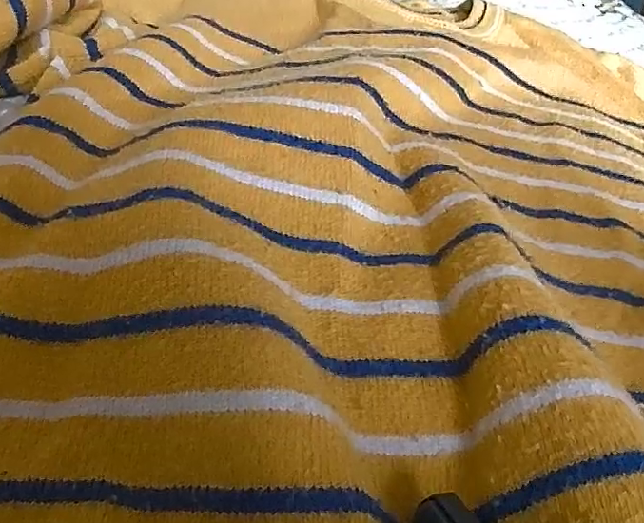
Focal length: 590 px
Compute the depth of the yellow sweater at (x=265, y=280) in camera coordinates.
Answer:
14.8 centimetres
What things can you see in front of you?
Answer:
striped sweater, speckled pale surface, dark gripper tip
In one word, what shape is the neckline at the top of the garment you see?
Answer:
round
Could you tell me how far apart the yellow sweater at (x=265, y=280) and point (x=471, y=355) really are?
Answer:
5.5 centimetres
How far back from the lens is point (x=174, y=221)?
Answer:
15.1 centimetres
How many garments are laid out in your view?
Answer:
one garment
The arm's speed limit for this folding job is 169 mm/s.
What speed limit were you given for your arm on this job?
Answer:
My arm's speed limit for this job is 169 mm/s.
